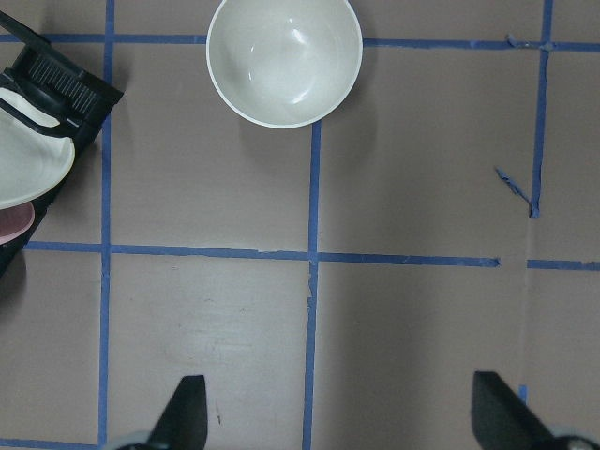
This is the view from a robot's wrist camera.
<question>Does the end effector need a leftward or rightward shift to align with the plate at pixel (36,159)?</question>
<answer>Left.</answer>
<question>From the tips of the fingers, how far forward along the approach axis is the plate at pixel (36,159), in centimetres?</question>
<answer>About 30.9 cm.</answer>
